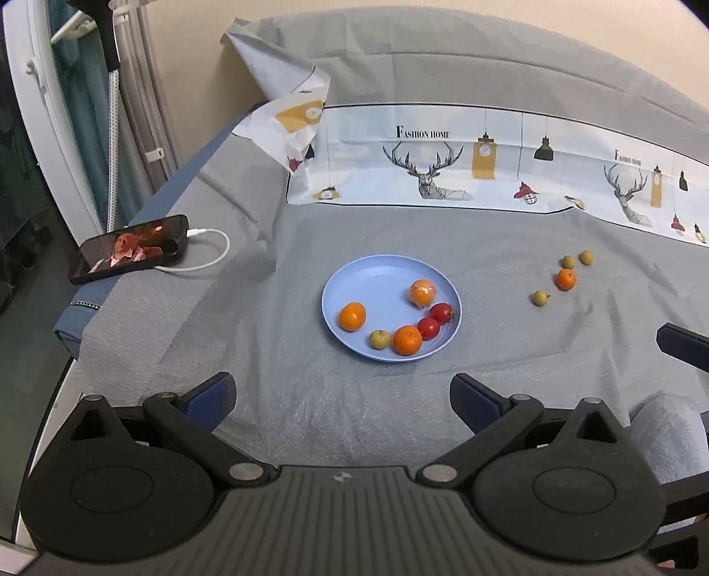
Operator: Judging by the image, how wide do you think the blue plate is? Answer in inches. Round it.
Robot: 7 inches
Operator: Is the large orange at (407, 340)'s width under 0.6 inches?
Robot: no
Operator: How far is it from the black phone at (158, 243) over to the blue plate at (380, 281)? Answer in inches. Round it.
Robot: 12 inches
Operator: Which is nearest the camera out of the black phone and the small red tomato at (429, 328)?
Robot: the black phone
